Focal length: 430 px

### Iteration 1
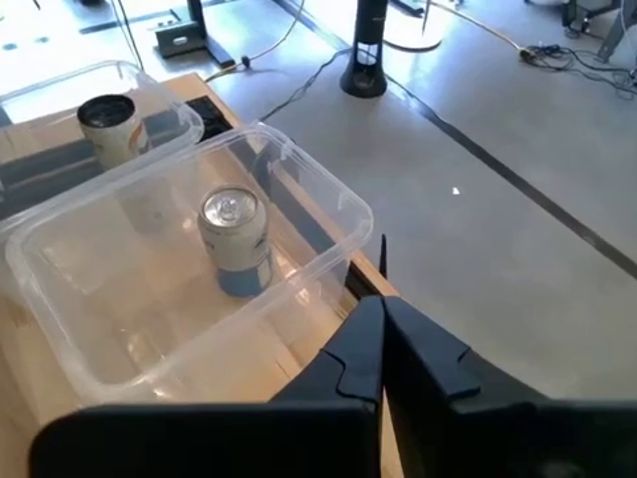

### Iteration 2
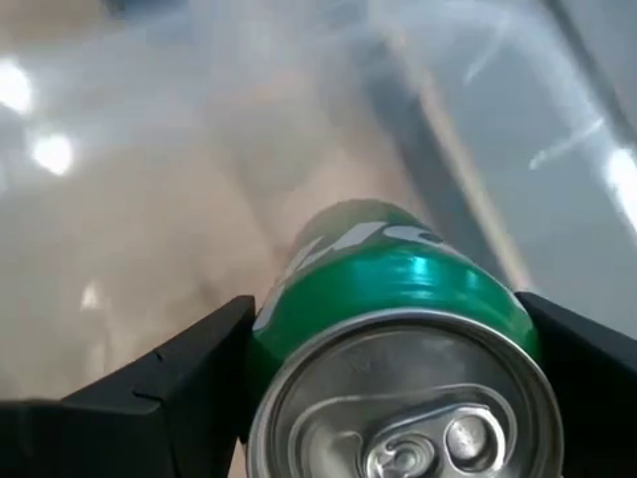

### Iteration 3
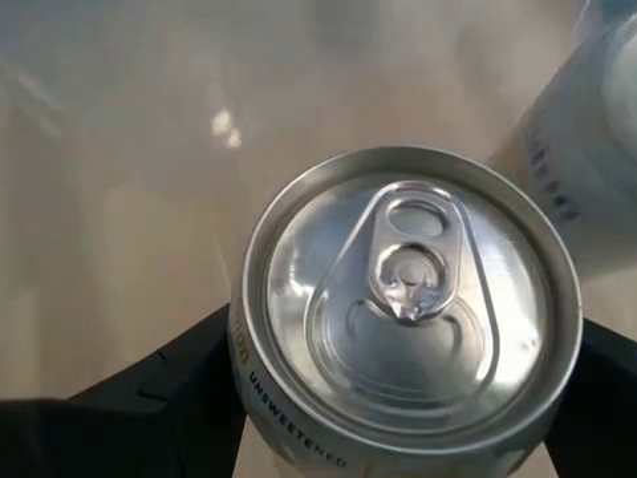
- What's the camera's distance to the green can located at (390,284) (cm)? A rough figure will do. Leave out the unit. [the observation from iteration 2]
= 8
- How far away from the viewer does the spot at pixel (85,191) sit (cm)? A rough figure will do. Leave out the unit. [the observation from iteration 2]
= 22
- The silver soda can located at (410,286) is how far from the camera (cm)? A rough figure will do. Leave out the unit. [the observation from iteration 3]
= 7
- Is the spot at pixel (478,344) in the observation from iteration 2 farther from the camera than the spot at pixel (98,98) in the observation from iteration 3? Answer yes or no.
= no
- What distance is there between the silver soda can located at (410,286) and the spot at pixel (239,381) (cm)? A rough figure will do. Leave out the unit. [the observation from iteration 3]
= 4
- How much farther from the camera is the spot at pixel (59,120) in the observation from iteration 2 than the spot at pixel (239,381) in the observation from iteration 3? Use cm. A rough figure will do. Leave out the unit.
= 15
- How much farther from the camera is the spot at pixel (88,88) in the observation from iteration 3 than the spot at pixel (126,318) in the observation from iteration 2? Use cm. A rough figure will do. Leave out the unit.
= 5
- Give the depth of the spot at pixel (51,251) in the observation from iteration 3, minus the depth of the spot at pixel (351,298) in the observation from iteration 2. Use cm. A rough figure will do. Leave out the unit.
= 16
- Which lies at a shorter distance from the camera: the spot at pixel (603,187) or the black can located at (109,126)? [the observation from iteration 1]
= black can located at (109,126)
